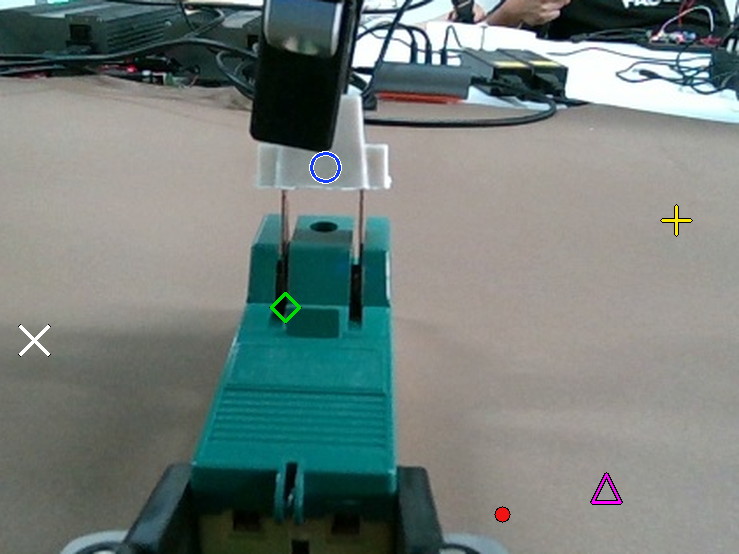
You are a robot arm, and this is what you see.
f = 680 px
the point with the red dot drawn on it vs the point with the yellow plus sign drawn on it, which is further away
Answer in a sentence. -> My answer is the point with the yellow plus sign drawn on it.
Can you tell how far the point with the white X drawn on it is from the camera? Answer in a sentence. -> The depth is 23.0 cm.
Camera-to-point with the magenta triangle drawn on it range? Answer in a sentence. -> The depth is 18.1 cm.
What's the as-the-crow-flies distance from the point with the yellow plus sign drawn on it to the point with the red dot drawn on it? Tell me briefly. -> Best guess: 26.2 cm.
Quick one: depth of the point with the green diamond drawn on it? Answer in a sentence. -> I'd say 19.8 cm.
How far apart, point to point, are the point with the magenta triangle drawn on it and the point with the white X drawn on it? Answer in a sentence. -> They're about 18.8 cm apart.
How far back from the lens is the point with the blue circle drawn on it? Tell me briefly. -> Maybe 19.3 cm.
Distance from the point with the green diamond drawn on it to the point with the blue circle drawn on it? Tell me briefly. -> Close to 4.2 cm.
